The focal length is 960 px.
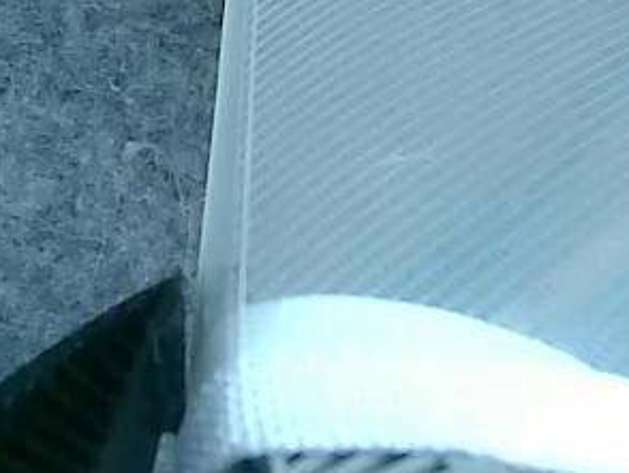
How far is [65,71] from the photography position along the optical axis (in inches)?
9.83

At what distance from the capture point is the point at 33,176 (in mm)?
255

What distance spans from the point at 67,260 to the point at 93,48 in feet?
0.191

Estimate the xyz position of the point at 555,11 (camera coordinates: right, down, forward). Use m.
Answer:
(0.051, -0.048, 0.210)

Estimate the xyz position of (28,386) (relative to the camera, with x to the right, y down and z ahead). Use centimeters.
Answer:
(-3.2, 1.7, 10.8)

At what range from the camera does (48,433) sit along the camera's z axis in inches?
3.99

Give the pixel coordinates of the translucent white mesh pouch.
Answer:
(535,82)

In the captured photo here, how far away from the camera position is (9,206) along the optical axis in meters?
0.256

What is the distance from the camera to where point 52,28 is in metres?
0.247

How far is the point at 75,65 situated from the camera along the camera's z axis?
250 mm

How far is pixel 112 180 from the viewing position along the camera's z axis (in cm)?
25.7

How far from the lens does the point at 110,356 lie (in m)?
0.116

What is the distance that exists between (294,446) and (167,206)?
0.561 ft
